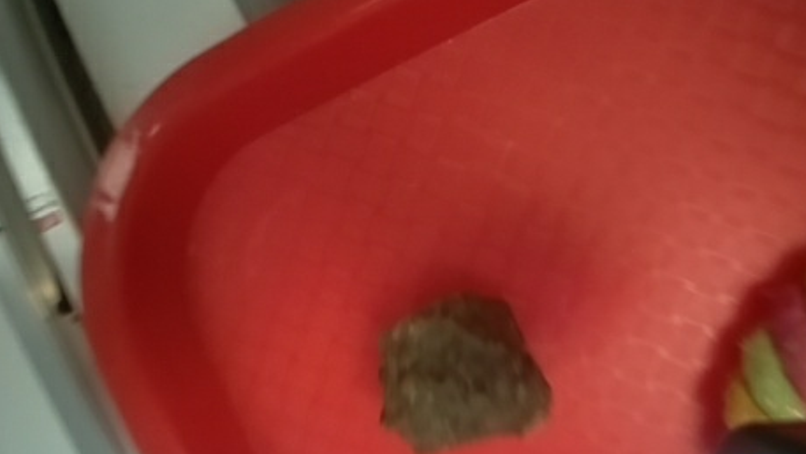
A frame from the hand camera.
Considering the gripper fingers open to 2 centimeters, is the rock too wide to fit between them? Write 1 for yes and 0 for no.

1

which way would the red tray seen at (696,83) have to go, left or right, to be in the middle of the frame horizontally?

left

relative to the rock, is the red tray seen at (696,83) left or right in the picture?

right

Quick one: in the image, is the red tray seen at (696,83) down or up from the rock?

up

